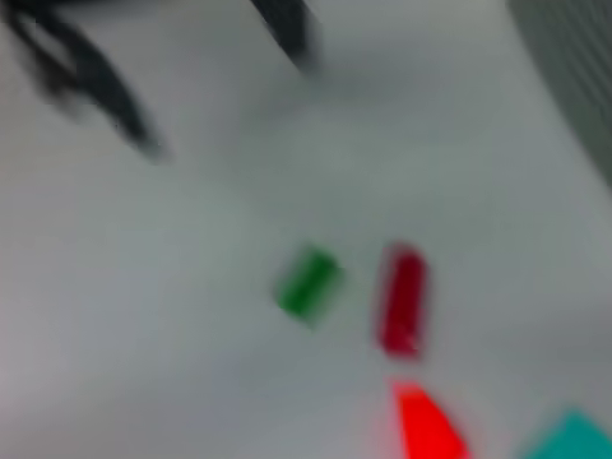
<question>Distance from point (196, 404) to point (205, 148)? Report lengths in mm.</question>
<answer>164</answer>
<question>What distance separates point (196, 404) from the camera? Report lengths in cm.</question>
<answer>34.2</answer>
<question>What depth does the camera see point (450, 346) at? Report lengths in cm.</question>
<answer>33.8</answer>
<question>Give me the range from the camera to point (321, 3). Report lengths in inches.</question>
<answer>20.4</answer>
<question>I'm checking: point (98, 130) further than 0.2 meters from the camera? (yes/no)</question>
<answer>yes</answer>
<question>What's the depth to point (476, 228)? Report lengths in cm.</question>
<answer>37.6</answer>
